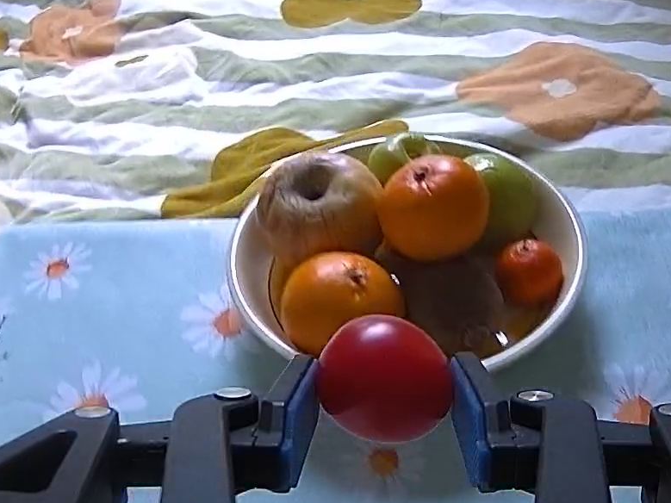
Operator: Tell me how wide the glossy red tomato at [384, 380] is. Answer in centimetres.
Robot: That'd be about 3.1 centimetres.
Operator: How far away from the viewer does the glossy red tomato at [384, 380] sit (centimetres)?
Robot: The glossy red tomato at [384, 380] sits about 13.6 centimetres away.
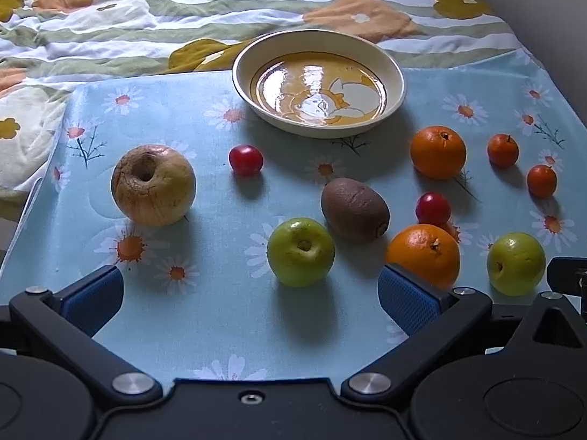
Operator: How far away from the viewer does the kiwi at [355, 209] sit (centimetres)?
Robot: The kiwi at [355, 209] sits about 31.6 centimetres away.
